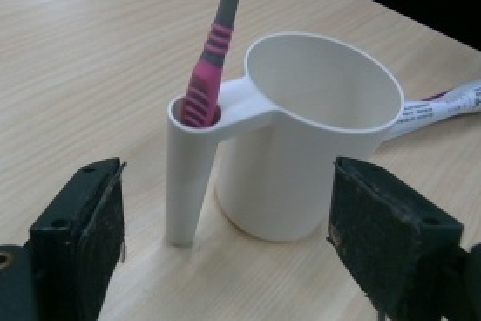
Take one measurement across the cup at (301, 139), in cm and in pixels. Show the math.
Physical size: about 9.2 cm
Edge pixels: (168, 139), (382, 139)
Size in pixels = 382 - 168 = 214 px
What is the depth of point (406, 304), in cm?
7.3
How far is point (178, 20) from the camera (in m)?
0.383
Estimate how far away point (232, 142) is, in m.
0.191
